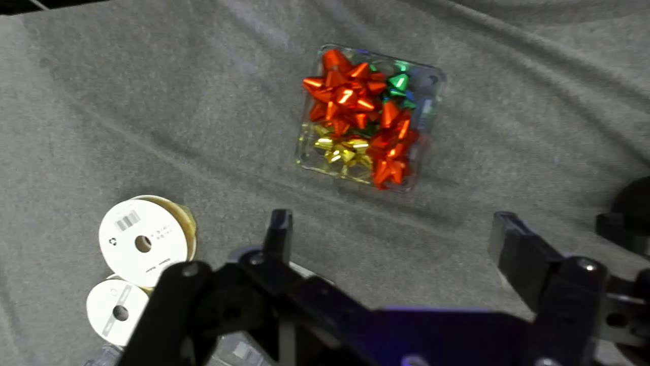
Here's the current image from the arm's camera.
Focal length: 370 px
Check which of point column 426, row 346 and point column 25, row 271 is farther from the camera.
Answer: Point column 25, row 271 is further.
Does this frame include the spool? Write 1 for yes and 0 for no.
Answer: 1
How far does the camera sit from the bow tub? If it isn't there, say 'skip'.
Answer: I'd estimate 33.0 cm.
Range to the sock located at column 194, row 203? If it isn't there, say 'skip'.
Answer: skip
